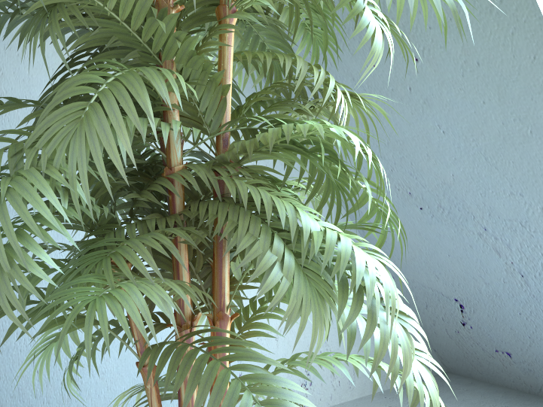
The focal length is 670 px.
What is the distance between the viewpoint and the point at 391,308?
837mm

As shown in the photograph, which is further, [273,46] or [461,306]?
[461,306]

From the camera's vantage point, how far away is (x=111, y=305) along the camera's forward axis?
0.78 metres

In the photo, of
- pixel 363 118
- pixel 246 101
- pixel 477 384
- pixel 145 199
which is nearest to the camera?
pixel 145 199

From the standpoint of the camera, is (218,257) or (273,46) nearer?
(218,257)

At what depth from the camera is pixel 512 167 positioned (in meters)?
1.96

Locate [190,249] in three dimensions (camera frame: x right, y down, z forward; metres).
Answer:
(-0.13, 0.07, 1.07)

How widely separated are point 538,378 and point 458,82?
1358 millimetres

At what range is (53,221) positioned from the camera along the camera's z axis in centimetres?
72

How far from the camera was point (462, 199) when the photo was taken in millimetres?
2197

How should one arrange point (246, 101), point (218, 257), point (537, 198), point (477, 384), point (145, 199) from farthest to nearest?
point (477, 384), point (537, 198), point (246, 101), point (218, 257), point (145, 199)

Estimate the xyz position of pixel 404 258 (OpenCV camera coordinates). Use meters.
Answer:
(0.52, 0.22, 2.67)

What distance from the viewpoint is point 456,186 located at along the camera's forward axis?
7.13 ft

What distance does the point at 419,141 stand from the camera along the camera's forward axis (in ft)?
7.02

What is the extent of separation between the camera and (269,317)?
115cm

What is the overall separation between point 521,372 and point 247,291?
115 centimetres

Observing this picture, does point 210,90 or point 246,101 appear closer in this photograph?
point 210,90

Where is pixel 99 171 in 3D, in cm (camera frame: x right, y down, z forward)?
(-20, -4, 77)

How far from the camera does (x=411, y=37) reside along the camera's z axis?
73.6 inches

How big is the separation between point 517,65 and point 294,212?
3.42 feet

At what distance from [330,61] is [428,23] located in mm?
428

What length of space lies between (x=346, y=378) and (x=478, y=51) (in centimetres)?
148

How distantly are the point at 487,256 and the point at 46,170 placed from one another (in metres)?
1.85
